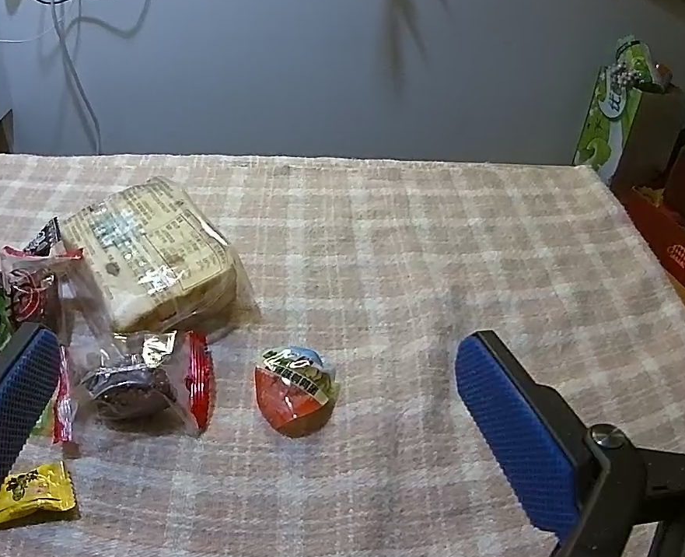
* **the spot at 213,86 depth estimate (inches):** 28.6
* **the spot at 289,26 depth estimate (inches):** 26.5
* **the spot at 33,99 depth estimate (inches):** 27.2
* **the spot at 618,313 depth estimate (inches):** 11.8
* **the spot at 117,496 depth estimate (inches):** 7.3
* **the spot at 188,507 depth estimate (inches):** 7.4
